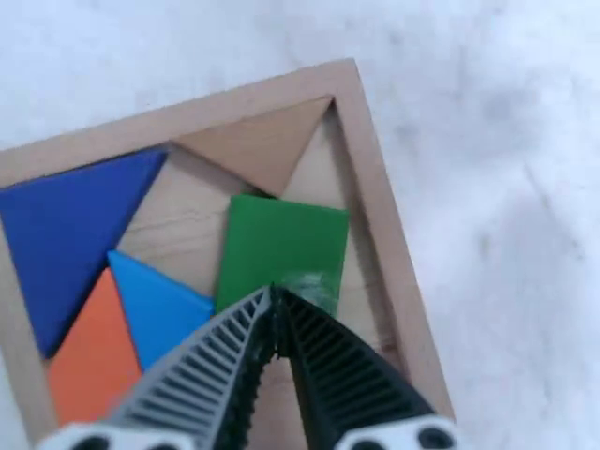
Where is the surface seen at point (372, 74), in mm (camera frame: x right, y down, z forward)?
(23, -41, 120)

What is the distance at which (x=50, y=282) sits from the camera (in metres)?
0.11

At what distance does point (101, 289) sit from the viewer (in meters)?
0.11

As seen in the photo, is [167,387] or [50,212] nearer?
[167,387]

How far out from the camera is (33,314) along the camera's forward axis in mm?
109

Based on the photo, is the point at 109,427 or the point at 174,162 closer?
the point at 109,427

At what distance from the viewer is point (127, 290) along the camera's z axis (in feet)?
0.36

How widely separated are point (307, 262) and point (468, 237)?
0.05m

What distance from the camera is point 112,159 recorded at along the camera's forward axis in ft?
0.36

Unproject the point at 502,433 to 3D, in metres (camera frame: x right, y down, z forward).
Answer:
(0.063, 0.064, 0.128)

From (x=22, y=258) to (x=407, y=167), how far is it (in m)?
0.10

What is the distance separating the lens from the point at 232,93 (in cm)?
11.1

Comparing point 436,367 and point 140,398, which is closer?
point 140,398

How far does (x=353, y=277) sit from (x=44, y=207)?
0.271 ft

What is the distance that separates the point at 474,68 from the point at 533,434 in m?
0.11

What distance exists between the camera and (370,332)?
0.12 metres

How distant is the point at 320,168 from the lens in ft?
0.38
